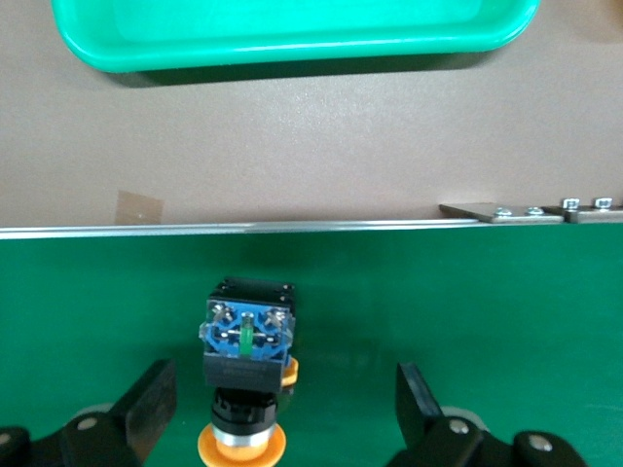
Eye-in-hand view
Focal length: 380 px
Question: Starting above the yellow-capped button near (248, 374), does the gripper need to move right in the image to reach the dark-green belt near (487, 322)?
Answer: yes

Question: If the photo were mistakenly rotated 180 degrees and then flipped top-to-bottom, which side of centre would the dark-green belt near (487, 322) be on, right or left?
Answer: left

